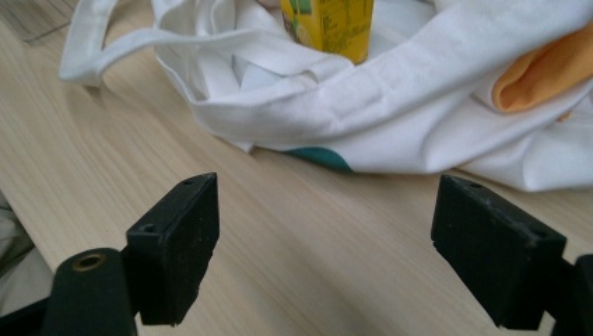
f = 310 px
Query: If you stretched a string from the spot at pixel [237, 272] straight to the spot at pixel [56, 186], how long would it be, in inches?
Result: 5.2
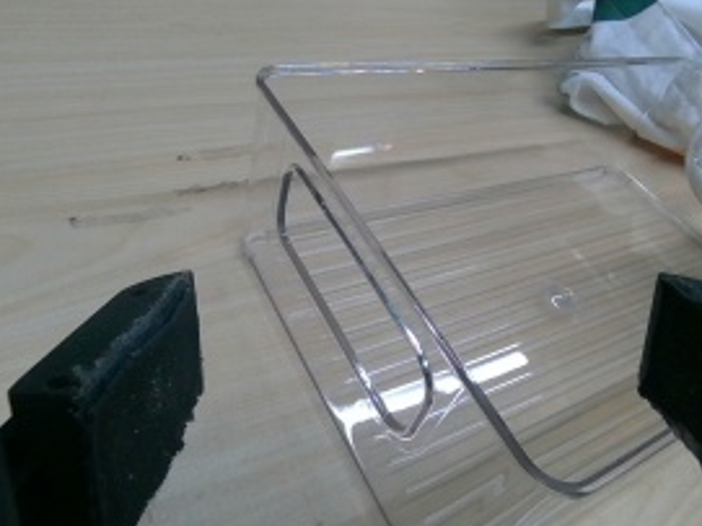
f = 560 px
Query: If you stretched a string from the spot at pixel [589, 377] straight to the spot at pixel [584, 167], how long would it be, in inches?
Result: 6.7
